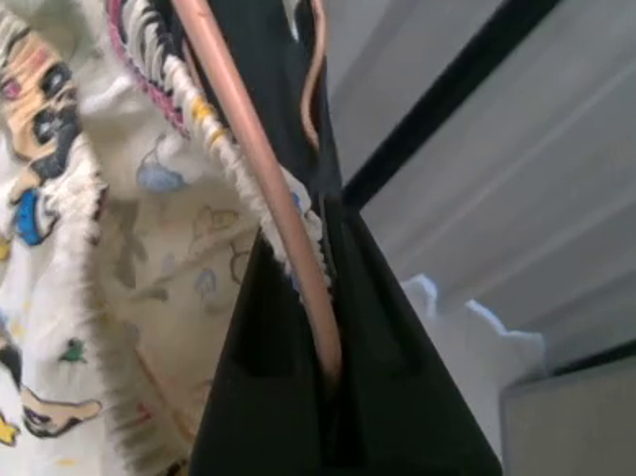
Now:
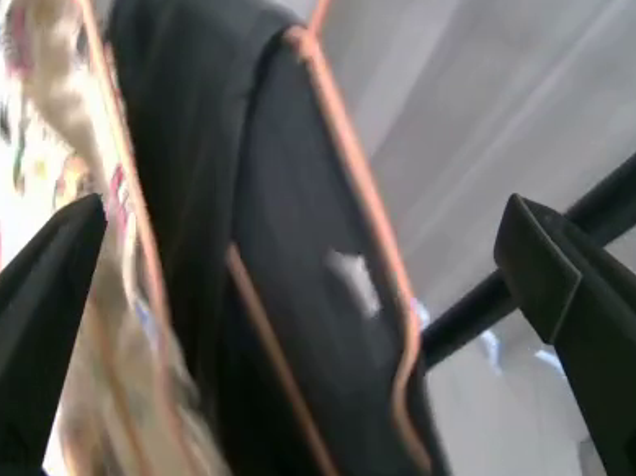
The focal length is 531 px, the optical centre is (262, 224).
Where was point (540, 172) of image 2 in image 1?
[490, 122]
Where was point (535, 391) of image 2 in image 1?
[466, 343]
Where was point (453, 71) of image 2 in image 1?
[420, 8]
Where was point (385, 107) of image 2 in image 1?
[352, 40]
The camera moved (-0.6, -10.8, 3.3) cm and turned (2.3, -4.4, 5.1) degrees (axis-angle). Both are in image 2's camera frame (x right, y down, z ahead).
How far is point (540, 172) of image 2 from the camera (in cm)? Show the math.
Match in image 1: (490, 122)
Lens distortion: small
Corrected for the turn = (490, 122) rotated by (-2.3, 4.4, -5.1) degrees = (528, 118)
Shift in y = 118 - 172 = -54 px
Pixels from centre = 118 - 224 = -106 px
Depth = (focal length × move down - pixels from centre × move ahead) / shift = (531 × (-10.8) - (-106) × 3.3) / (-54) = (-5734.8 - (-349.8)) / (-54) = -5385 / (-54) = 99.7 cm
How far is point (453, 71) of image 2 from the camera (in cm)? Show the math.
Match in image 1: (420, 8)
Lens distortion: small
Corrected for the turn = (420, 8) rotated by (-2.3, 4.4, -5.1) degrees = (443, 12)
Shift in y = 12 - 71 = -59 px
Pixels from centre = 12 - 224 = -212 px
Depth = (focal length × move down - pixels from centre × move ahead) / shift = (531 × (-10.8) - (-212) × 3.3) / (-59) = (-5734.8 - (-699.6)) / (-59) = -5035.2 / (-59) = 85.3 cm
